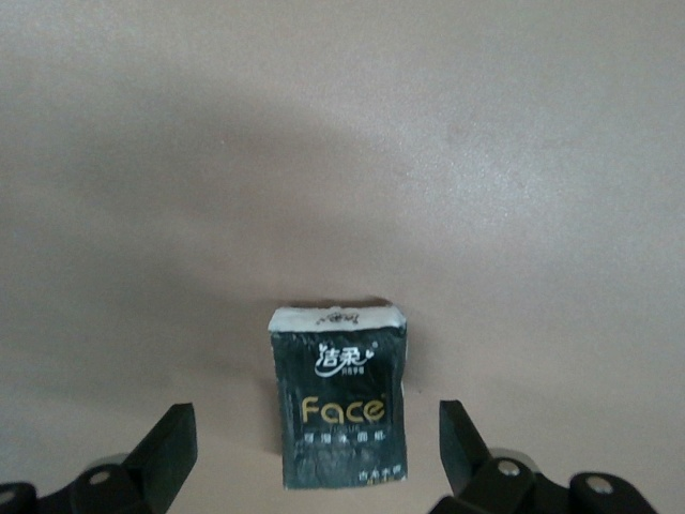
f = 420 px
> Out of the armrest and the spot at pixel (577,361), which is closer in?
Not in this picture
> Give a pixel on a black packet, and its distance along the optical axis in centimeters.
(339,409), 15cm
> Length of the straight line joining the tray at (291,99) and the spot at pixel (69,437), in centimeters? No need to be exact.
Can't see any tray
